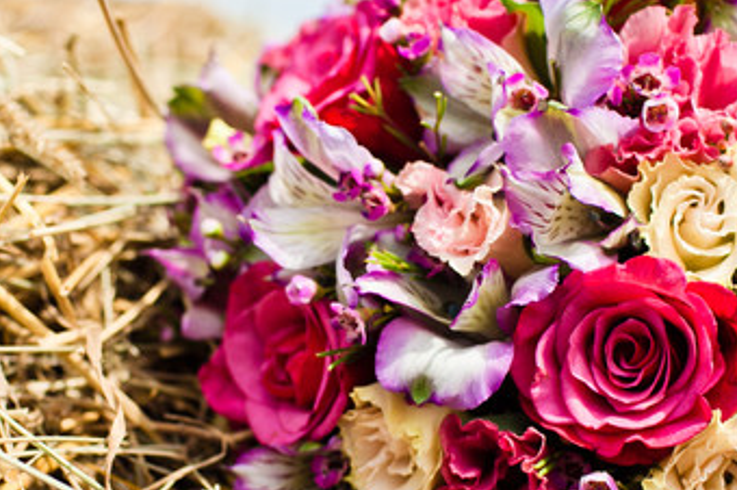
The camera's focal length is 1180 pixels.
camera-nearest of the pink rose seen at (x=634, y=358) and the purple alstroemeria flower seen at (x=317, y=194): The pink rose
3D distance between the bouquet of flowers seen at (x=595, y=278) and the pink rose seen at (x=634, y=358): 0.9 inches
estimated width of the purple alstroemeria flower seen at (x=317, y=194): 1.8 inches
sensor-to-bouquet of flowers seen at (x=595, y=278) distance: 12.3 inches
